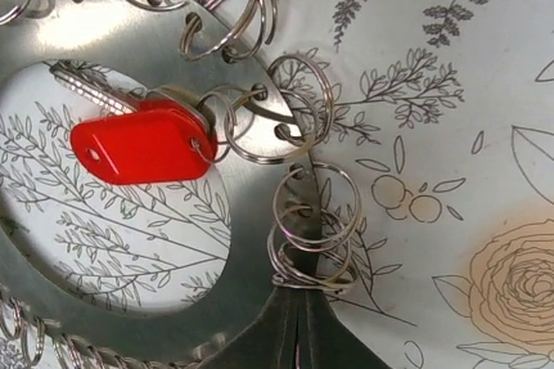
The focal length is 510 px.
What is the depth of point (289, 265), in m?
0.147
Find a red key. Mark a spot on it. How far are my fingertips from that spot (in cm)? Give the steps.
Where the fingertips would meet: at (299, 289), depth ≈ 14.9 cm
Red key: at (162, 142), depth ≈ 13.5 cm
Forward = object depth - fingertip depth = 13.5 - 14.9 = -1.4 cm
Right of the fingertips ≈ -3.6 cm
Down from the fingertips ≈ -4.1 cm
Total distance = √(forward² + right² + down²) = √((-1.4)² + (-3.6)² + (-4.1)²) = 5.6 cm
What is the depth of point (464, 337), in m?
0.147
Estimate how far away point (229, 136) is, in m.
0.135
